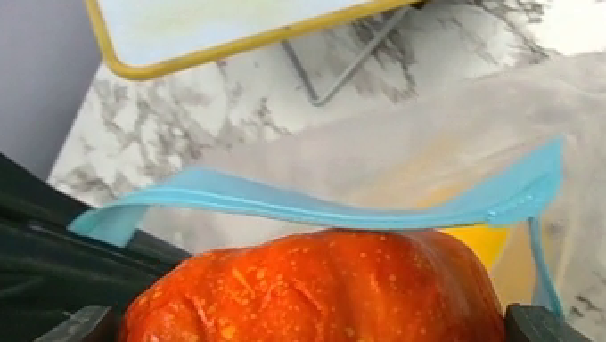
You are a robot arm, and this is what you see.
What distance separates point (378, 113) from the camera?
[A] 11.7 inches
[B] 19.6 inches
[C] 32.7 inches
[B]
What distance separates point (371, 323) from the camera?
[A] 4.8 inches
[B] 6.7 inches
[A]
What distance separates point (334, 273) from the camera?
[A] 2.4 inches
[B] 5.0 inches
[B]
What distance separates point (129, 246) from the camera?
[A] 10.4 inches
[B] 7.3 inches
[B]
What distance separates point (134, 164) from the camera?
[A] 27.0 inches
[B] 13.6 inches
[A]
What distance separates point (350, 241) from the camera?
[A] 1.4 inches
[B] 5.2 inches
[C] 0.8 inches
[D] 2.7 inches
[B]
